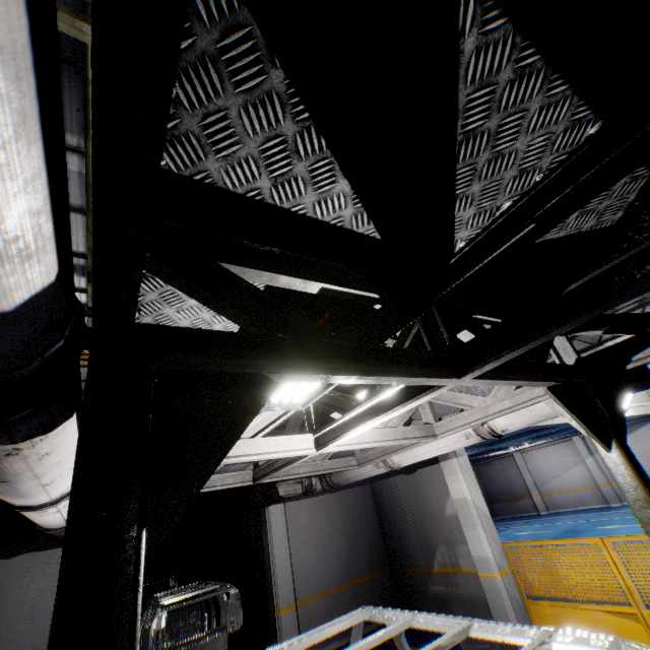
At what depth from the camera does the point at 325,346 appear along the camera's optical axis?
172 cm

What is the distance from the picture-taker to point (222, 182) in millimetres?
1497

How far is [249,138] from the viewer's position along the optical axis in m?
1.35

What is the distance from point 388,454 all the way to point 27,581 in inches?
277

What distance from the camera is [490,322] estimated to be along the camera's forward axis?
2.96 meters

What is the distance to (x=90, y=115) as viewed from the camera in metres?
5.34

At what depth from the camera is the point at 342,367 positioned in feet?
5.74

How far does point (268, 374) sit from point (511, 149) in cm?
165

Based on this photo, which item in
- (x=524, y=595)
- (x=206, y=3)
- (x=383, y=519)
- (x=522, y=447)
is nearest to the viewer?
(x=206, y=3)

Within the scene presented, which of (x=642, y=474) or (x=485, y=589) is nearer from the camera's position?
(x=642, y=474)

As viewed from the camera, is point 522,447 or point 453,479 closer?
point 453,479

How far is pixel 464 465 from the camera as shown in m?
7.72

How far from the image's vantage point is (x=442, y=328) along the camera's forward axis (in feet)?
7.63

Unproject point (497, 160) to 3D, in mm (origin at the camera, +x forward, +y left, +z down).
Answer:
(1694, -897, -855)

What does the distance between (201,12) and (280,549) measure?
983 centimetres

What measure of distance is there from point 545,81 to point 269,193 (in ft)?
4.25

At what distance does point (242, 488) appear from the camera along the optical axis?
8.71m

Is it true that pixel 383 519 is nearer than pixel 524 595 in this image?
No

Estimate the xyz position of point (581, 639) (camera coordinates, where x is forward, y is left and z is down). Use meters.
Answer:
(2.04, -1.61, 1.97)

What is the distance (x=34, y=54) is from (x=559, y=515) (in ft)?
85.2

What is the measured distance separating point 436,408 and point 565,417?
4.81 m

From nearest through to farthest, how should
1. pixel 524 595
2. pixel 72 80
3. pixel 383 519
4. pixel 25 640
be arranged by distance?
pixel 72 80
pixel 25 640
pixel 524 595
pixel 383 519

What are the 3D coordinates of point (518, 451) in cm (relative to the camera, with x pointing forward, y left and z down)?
(2230, -1327, 867)
